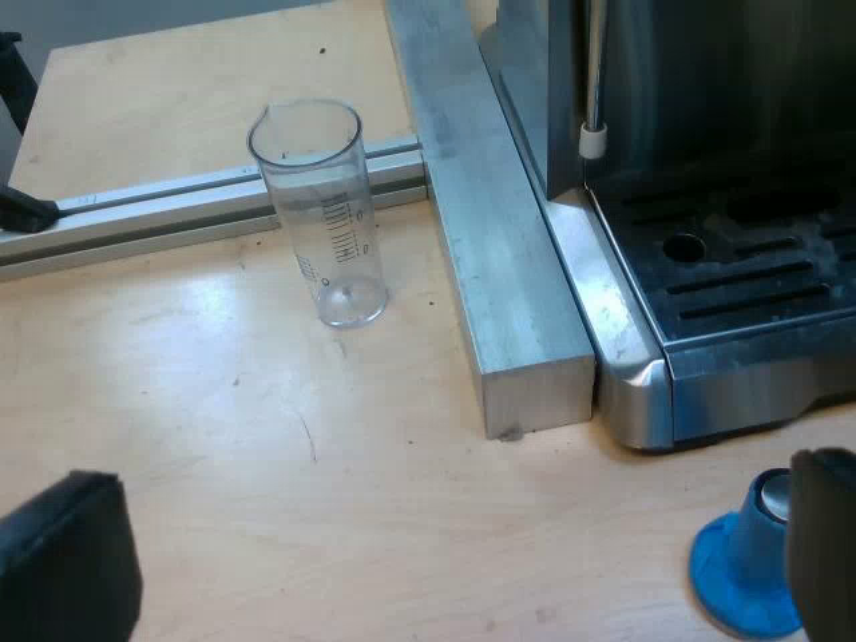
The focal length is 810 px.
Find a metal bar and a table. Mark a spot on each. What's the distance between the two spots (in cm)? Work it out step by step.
Metal bar: at (508, 268), depth ≈ 39.2 cm
Table: at (268, 468), depth ≈ 39.3 cm
Offset across the image ≈ 15.2 cm
Depth offset = 39.3 - 39.2 = 0.1 cm
Distance = √(offset across the image² + depth offset²) = √(15.2² + 0.1²) = 15.2 cm
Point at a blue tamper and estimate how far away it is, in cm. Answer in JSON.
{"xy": [736, 578], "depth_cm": 31.6}
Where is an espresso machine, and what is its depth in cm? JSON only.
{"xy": [749, 294], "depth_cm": 35.7}
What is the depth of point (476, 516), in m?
0.365
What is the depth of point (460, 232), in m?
0.412
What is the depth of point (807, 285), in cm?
35.8
